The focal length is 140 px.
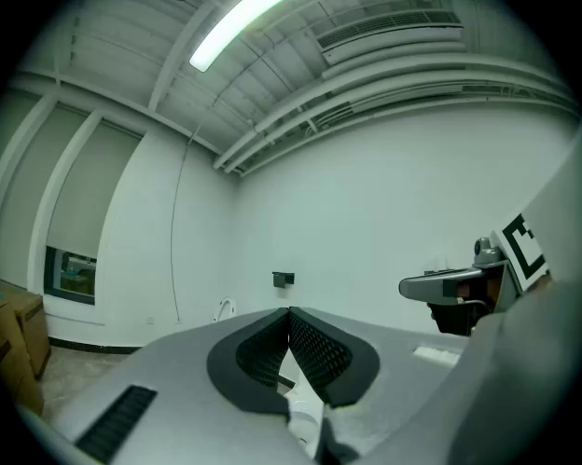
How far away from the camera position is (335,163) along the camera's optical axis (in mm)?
1275

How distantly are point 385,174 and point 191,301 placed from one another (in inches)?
96.24

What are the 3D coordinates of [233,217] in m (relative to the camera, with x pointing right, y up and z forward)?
(-0.898, 0.236, 2.108)

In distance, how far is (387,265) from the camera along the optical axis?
0.83 metres

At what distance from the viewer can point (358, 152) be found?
1.16 m

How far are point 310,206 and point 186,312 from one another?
1918 mm

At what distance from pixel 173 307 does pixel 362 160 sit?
8.327 feet

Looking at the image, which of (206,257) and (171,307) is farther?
(206,257)

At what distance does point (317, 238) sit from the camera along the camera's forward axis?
118.8cm

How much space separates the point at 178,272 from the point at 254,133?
1.88 metres

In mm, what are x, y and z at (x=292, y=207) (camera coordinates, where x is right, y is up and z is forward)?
(15, 262, 1445)

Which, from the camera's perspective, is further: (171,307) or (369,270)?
(171,307)

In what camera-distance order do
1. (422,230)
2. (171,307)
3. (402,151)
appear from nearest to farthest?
1. (422,230)
2. (402,151)
3. (171,307)

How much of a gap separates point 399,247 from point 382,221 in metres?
0.22

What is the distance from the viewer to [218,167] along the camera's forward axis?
196.7 cm

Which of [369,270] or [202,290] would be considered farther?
[202,290]

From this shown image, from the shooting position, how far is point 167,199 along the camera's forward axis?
1385 mm

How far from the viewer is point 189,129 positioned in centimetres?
150.9

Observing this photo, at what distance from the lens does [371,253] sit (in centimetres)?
90.9

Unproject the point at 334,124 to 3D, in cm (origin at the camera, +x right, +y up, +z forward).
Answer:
(48.6, 121.8, 132.5)

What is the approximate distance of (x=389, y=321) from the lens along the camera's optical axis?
0.71 m

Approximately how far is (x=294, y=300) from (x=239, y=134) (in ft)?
7.79

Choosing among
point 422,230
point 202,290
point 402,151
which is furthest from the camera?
point 202,290
